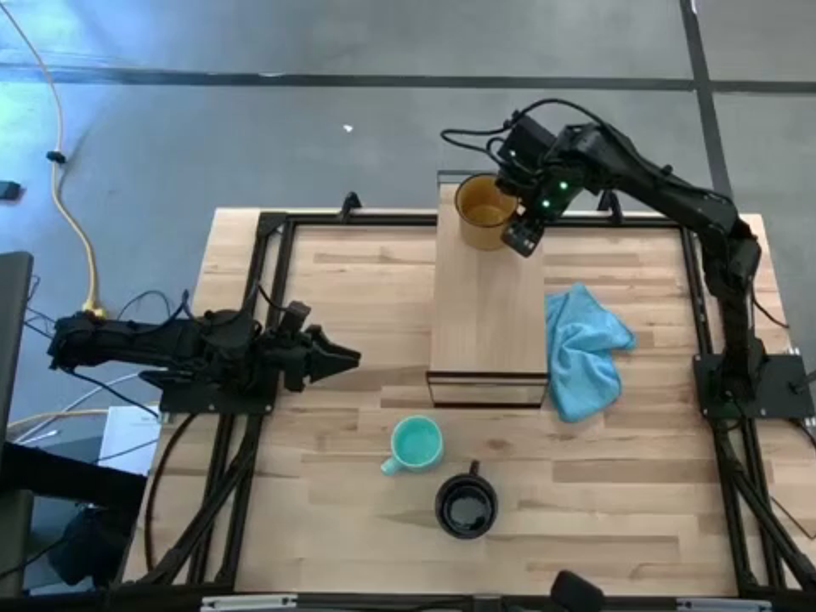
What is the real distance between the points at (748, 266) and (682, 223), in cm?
11.2
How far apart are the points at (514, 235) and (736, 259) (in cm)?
31.0
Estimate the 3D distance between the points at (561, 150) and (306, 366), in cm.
49.0
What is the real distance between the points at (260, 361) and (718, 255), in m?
0.68
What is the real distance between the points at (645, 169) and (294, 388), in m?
0.57
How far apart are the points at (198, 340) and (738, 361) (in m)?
0.86
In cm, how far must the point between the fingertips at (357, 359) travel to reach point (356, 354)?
1.9
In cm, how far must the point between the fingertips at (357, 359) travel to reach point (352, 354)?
2.1
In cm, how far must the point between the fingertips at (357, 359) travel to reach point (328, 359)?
5.4
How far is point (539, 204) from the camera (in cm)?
82.5
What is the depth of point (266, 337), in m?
0.84
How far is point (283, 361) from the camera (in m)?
0.84
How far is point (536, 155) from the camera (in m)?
0.75
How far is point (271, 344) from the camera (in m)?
0.84
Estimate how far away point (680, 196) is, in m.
0.69
